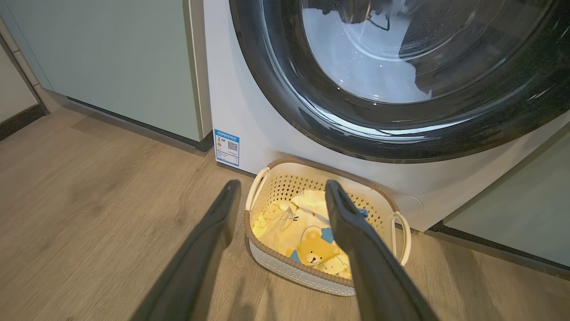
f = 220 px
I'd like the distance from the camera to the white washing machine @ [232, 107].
Approx. 47.1 centimeters

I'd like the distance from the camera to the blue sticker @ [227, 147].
Approx. 57.1 centimeters

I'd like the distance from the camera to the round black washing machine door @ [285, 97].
Approx. 37.7 centimeters

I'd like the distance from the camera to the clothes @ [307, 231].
Approx. 40.6 centimeters

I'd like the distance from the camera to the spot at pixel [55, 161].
Approx. 59.0 centimeters

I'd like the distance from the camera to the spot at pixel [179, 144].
Approx. 70.0 centimeters

